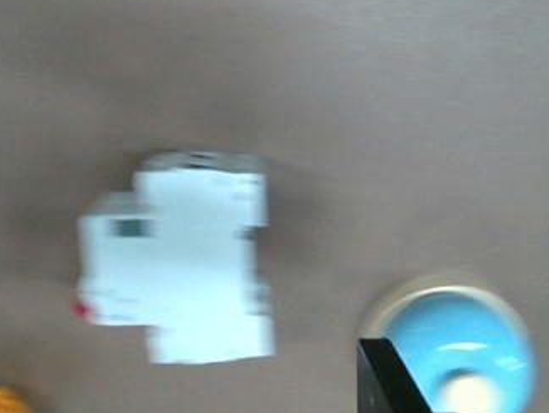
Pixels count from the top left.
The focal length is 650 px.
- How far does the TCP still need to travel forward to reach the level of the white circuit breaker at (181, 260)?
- 0.082 metres
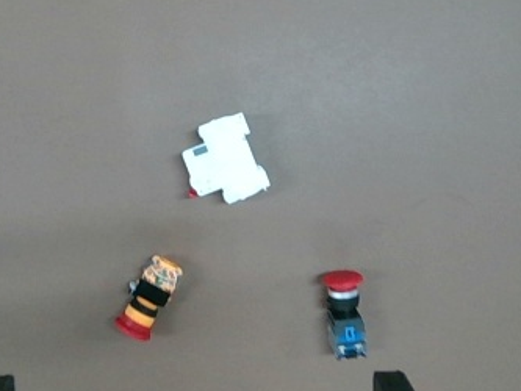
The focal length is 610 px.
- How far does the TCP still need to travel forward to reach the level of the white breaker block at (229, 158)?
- 0.402 metres
